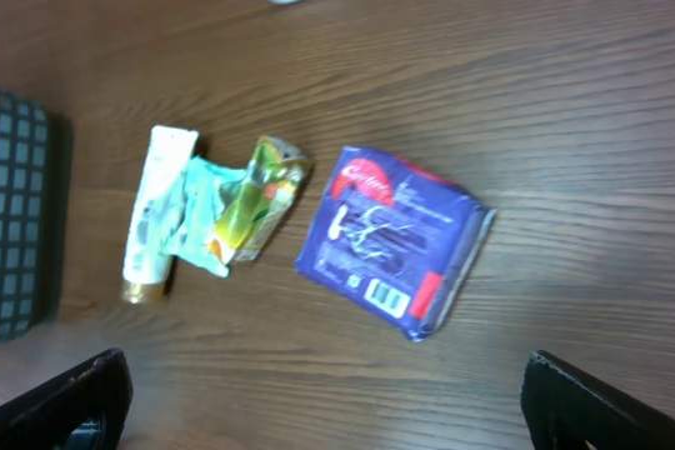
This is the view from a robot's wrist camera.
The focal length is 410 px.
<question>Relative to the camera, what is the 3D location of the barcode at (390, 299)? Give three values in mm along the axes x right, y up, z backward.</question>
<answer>[53, -60, -319]</answer>
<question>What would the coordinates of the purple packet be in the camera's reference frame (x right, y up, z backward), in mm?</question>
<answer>[60, -2, -318]</answer>
